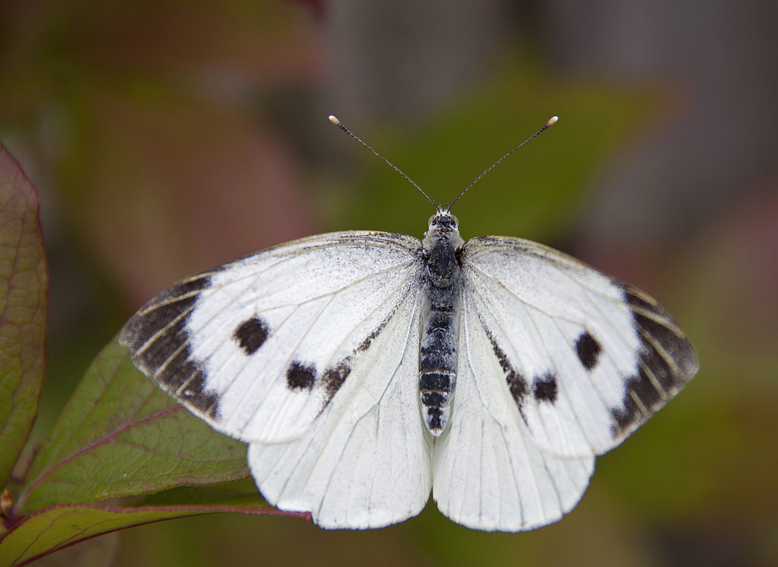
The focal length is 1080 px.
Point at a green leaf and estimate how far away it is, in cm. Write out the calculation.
Location: (126, 442)
Edge pixels: (40, 450), (242, 443)
Span in pixels = sqrt((242 - 40)^2 + (450 - 443)^2) = 202 px
Actual span: about 2.1 cm
Distance = focal length * actual span / span in pixels = 1080 * 2.1 / 202 = 11.2 cm
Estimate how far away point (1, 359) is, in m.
0.11
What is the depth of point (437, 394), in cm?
12.9
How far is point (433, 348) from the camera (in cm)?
13.5
